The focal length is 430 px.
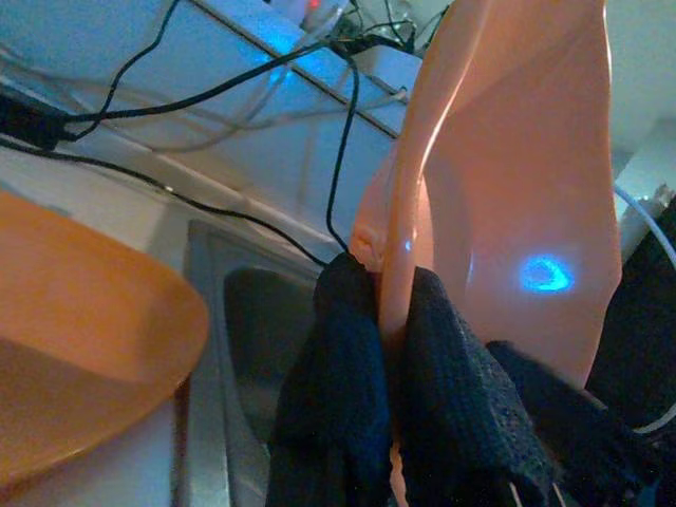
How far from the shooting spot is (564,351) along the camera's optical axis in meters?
0.207

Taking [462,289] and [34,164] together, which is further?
[34,164]

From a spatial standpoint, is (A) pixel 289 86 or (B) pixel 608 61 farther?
(A) pixel 289 86

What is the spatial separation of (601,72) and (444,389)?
0.158 metres

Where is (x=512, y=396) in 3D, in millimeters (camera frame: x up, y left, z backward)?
(-21, -26, -64)

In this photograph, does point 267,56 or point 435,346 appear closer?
point 435,346

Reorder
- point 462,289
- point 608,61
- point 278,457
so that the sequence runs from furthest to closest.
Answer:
1. point 462,289
2. point 608,61
3. point 278,457

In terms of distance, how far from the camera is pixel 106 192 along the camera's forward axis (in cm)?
39.4

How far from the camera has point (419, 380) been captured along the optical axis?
0.065m

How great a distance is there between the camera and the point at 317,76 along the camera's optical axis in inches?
19.34

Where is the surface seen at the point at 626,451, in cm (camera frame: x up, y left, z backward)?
(-7.9, -11.7, -17.4)

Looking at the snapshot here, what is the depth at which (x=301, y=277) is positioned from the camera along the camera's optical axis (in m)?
0.498

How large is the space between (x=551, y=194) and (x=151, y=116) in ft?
1.403

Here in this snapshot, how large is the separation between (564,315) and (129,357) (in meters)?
0.214

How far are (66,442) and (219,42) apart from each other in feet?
1.388

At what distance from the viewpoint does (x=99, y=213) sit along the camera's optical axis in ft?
1.149

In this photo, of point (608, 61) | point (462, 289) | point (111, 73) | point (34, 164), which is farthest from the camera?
point (111, 73)

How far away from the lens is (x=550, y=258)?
0.676ft

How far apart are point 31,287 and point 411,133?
9.02 inches

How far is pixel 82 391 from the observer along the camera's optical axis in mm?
175

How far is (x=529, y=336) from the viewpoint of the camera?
0.681ft

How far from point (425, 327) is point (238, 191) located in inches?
19.48

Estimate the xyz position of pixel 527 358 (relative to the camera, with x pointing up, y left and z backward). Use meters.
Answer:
(-0.048, -0.089, -0.202)
